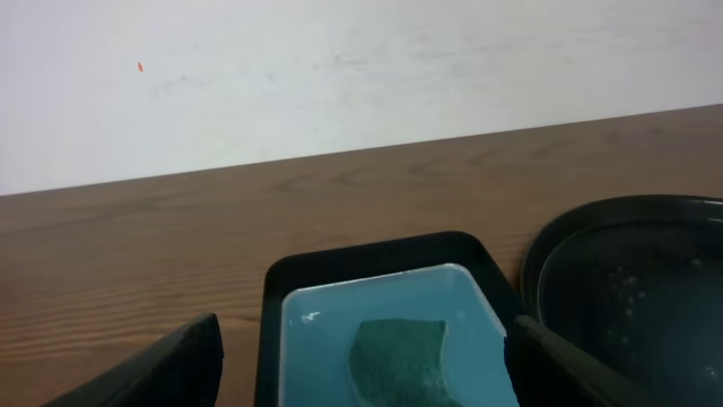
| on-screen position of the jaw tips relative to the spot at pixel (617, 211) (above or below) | below |
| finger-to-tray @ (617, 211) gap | 0.397 m |
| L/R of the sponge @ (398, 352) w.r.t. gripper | right |
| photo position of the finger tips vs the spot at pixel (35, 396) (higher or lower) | higher |
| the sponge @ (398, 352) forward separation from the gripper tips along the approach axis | 0.103 m |
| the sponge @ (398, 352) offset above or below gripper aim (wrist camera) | down: 0.121 m |
